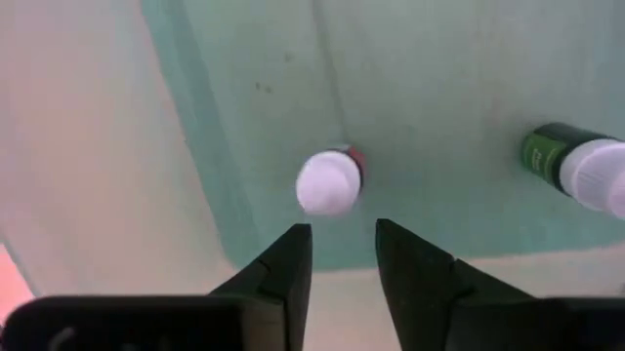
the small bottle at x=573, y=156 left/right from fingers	right by 55 mm
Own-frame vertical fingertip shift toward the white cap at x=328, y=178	up
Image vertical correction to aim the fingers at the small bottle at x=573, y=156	up
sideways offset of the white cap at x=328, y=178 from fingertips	left by 7 mm
